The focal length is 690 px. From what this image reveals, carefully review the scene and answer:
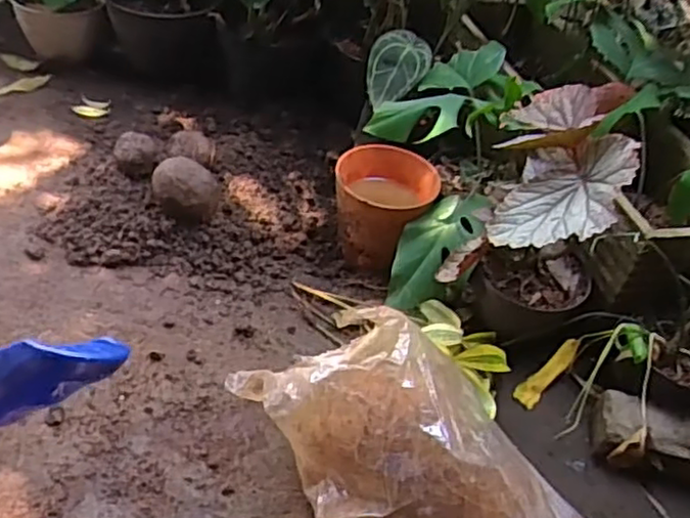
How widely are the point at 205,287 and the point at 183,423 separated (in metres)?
0.237

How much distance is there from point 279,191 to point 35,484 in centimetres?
59.9

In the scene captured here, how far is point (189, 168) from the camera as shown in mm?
1030

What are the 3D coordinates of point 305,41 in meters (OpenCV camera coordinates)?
(-0.081, -0.441, 1.392)

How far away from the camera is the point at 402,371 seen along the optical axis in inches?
25.42

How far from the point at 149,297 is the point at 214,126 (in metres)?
0.471

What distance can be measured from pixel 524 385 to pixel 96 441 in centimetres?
56.4

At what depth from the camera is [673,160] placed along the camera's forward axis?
997 mm

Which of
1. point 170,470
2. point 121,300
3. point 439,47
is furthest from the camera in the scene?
point 439,47

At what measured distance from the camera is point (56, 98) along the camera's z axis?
1.350m

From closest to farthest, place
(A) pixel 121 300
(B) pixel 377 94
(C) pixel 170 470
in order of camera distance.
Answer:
1. (C) pixel 170 470
2. (A) pixel 121 300
3. (B) pixel 377 94

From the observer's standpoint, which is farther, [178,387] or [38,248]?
[38,248]

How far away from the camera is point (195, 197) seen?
3.348 feet

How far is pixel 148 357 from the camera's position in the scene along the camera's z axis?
89.7cm

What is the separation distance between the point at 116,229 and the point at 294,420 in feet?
1.640

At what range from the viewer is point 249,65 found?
4.626 ft

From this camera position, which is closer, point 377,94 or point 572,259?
point 572,259

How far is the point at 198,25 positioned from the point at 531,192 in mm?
884

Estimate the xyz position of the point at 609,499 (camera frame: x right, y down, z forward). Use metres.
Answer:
(0.317, 0.288, 0.838)

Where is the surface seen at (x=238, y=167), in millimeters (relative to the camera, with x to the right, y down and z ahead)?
(-181, -155, 1161)

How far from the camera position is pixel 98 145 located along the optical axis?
1.240m

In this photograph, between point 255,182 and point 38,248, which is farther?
point 255,182

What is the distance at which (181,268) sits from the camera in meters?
1.022
